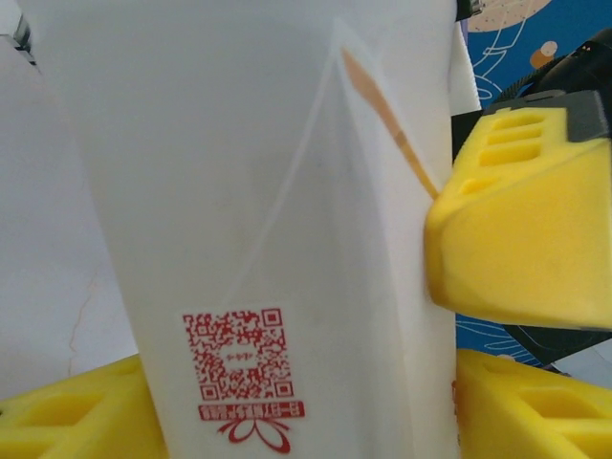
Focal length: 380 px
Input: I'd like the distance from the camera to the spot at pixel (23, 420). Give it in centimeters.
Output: Looks like 6.3 centimeters.
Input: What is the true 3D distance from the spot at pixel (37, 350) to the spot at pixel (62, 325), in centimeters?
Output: Close to 3.4 centimeters.
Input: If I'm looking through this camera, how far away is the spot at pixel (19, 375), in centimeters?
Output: About 35.5 centimeters from the camera.
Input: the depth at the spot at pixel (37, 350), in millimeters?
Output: It's about 376 millimeters away.
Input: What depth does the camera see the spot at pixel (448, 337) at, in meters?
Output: Its depth is about 0.072 meters.
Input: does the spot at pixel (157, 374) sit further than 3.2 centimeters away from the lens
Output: yep
